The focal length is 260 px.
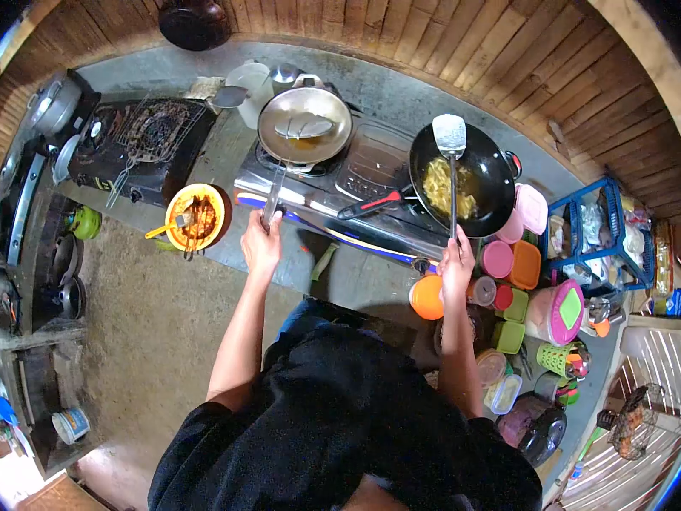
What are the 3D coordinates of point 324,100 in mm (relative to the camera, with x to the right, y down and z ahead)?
(-39, -412, 604)

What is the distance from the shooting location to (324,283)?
0.755 meters

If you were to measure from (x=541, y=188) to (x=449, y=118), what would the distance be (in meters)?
0.564

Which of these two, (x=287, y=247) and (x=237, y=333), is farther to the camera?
(x=287, y=247)

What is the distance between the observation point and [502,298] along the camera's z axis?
27.32 inches

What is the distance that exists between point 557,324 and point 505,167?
20.16 inches

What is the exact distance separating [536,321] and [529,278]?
148 mm

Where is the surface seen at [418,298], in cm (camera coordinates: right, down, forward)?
(21.7, 11.7, 69.7)

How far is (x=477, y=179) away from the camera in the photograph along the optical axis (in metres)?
0.644

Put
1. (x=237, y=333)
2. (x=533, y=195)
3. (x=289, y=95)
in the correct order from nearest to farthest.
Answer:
1. (x=237, y=333)
2. (x=289, y=95)
3. (x=533, y=195)

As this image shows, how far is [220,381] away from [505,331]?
83.1 centimetres

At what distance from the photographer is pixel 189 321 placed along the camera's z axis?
1.334 metres

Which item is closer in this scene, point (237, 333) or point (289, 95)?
point (237, 333)

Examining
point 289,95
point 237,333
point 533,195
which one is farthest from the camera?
point 533,195

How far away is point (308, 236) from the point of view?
763 mm

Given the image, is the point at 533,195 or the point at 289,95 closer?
the point at 289,95

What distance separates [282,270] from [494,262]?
635 mm

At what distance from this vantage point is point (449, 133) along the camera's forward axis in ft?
1.637

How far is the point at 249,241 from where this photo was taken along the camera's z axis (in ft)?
1.499

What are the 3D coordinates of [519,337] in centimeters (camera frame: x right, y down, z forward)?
(61.8, 27.3, 70.9)

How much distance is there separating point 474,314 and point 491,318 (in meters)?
0.063

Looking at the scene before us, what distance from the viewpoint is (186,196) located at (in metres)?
0.721

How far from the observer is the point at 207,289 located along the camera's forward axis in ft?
4.444
